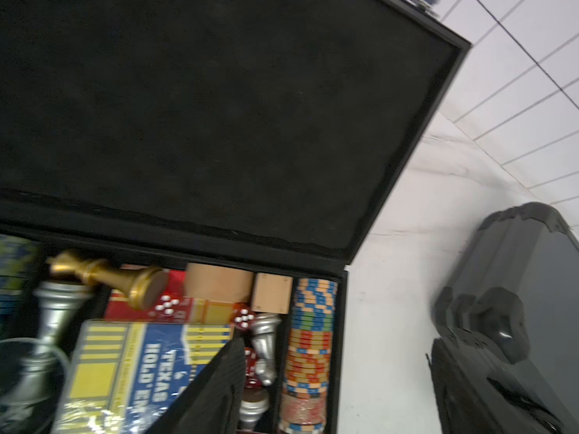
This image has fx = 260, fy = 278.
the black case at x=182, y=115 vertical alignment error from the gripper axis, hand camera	5.4 cm up.
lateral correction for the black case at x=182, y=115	10.2 cm to the left.
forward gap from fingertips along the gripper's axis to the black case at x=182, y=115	12.9 cm.
